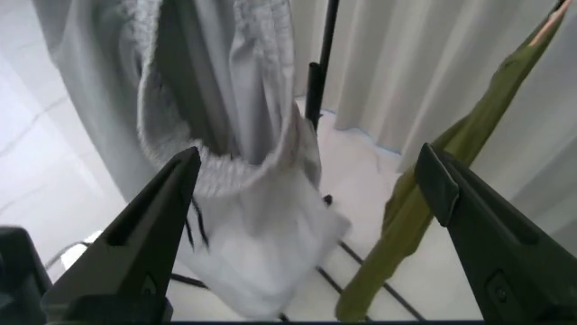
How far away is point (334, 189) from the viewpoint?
138.2 centimetres

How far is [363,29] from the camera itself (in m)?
1.235

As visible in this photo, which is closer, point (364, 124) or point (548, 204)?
point (548, 204)

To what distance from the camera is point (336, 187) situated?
1389 millimetres

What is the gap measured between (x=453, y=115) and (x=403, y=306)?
0.756 meters

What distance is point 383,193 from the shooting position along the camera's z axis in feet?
4.473

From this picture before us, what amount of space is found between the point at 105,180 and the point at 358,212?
1.160 meters

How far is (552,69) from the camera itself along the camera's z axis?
844 millimetres

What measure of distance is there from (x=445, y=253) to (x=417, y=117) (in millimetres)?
578

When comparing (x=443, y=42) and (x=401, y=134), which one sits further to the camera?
(x=401, y=134)

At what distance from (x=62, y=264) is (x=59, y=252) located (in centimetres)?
5.8

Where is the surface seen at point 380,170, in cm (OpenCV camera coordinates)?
(47.9, 4.4, 145.6)

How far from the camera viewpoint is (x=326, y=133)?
1.622m

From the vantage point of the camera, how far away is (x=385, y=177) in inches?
56.18

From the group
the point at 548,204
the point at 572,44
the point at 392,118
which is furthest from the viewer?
the point at 392,118

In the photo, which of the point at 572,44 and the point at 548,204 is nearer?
the point at 572,44

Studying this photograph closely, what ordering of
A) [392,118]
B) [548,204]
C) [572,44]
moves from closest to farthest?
[572,44], [548,204], [392,118]

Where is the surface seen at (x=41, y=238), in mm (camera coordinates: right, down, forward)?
(-964, 307, 1134)

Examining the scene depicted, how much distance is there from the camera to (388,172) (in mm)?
1444

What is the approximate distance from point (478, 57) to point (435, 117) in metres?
0.278

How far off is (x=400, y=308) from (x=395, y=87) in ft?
2.930

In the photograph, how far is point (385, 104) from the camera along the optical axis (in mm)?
1381

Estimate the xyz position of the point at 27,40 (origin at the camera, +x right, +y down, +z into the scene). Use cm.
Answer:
(-185.3, -86.8, 207.1)
